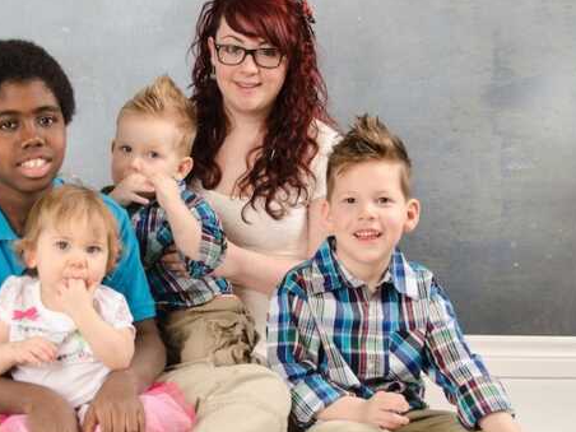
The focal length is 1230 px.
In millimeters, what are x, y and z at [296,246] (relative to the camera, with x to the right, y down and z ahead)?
(20, 73, 2955)

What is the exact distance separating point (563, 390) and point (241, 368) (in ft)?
4.42

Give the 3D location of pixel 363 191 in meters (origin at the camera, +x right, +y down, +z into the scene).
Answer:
(0.15, -0.05, 2.52)

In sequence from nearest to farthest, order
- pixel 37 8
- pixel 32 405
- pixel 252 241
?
1. pixel 32 405
2. pixel 252 241
3. pixel 37 8

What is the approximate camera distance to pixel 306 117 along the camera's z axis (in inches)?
116

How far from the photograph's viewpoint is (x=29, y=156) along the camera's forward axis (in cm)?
238

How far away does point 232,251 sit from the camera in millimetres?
2850

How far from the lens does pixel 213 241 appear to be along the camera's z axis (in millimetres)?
2696

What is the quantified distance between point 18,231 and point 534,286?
187 cm

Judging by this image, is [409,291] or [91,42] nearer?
[409,291]

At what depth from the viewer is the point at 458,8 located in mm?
3648

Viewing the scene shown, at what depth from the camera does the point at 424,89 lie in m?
3.68

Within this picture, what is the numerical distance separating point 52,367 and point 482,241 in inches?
69.1

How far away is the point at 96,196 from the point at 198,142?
657 millimetres

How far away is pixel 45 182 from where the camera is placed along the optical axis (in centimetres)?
242

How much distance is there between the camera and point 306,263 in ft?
8.72

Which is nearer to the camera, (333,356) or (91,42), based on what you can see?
(333,356)

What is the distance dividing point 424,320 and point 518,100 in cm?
127

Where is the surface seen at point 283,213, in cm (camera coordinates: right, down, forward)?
(-1, -1, 291)

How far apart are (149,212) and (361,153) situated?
1.65 feet

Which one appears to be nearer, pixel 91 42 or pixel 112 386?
pixel 112 386

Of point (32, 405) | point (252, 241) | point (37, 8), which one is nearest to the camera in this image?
point (32, 405)

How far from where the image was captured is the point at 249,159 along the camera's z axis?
2.92m
